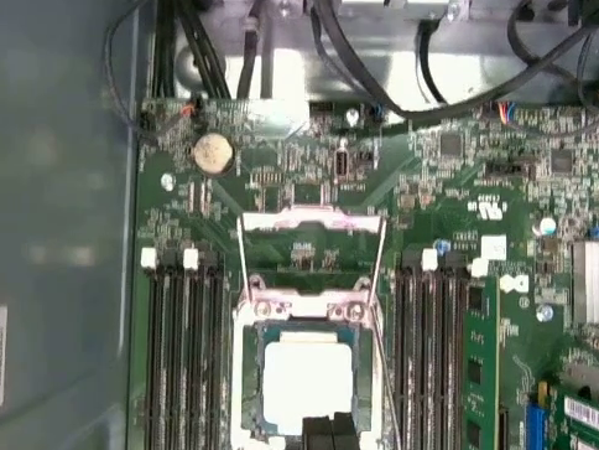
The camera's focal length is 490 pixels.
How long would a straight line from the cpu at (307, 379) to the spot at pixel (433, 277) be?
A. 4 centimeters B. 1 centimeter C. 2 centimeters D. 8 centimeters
D

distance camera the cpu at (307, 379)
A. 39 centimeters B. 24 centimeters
B

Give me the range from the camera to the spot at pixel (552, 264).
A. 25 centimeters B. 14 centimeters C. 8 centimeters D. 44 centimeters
A

